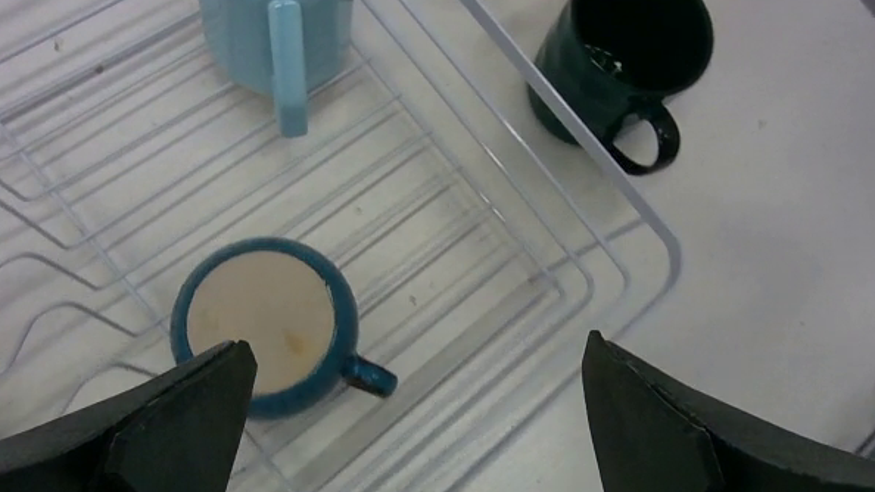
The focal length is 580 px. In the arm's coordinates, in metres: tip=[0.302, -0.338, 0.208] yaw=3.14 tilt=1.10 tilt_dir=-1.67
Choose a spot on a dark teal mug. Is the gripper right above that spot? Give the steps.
Dark teal mug: pixel (629, 41)
Going straight down, the gripper lands at: (362, 411)
Gap right in the image: about 0.162 m
Gap up in the image: about 0.235 m
Image right, in the arm's axes = (cos(yaw), sin(yaw)) = (cos(3.14), sin(3.14)) = (-1.000, 0.002)
Image up, in the arm's axes = (-sin(yaw), cos(yaw)) = (-0.002, -1.000)
Move = gap right * image right + gap up * image up = 0.162 * (-1.000, 0.002) + 0.235 * (-0.002, -1.000) = (-0.162, -0.235) m
Goal = tip + move = (0.302, -0.338) + (-0.162, -0.235) = (0.140, -0.573) m
Length of the move = sqrt((-0.162)^2 + (-0.235)^2) = 0.285 m
Lined up (within 0.02 m)? 0.285 >= 0.02, so no
